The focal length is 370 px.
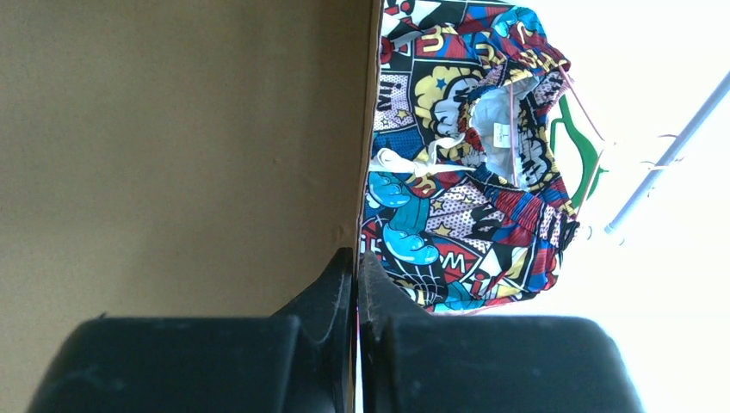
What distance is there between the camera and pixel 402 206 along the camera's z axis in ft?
1.70

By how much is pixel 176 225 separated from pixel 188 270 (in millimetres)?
22

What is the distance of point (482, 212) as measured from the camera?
19.29 inches

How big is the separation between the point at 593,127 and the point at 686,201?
321 millimetres

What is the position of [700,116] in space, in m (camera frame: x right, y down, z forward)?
(0.411, -0.115, 0.446)

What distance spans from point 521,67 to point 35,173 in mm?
508

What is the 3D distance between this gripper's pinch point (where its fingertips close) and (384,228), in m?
0.34

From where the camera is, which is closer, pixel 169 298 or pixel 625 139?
pixel 169 298

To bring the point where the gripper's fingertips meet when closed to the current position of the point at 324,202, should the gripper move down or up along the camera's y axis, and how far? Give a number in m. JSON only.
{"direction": "up", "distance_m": 0.022}

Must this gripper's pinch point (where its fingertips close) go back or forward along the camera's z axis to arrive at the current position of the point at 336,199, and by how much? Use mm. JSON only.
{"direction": "forward", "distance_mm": 21}

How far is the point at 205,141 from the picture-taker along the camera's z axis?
173 mm

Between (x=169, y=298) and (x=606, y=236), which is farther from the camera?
(x=606, y=236)

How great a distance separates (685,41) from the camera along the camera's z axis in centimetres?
55.0

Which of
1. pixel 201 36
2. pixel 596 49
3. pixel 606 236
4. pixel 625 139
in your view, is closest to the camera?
pixel 201 36

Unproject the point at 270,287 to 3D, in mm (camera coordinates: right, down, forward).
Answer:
(-43, 37, 179)

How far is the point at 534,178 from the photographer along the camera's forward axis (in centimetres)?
49.1

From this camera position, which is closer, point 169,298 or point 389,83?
point 169,298

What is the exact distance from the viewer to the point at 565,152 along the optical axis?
541 mm

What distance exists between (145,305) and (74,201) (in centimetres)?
6.0

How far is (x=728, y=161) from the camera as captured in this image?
660mm

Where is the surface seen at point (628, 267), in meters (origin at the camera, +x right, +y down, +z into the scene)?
(0.465, 0.097, 0.639)

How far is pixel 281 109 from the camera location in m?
0.17

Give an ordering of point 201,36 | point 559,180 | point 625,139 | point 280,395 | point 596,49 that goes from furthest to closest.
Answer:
point 596,49 → point 625,139 → point 559,180 → point 201,36 → point 280,395

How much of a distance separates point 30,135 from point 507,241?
46.6 cm

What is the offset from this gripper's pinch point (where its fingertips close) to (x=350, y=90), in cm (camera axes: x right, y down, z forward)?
(-0.1, -7.3, 1.9)

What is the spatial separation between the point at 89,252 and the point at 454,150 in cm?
41.7

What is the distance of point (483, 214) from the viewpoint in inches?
19.27
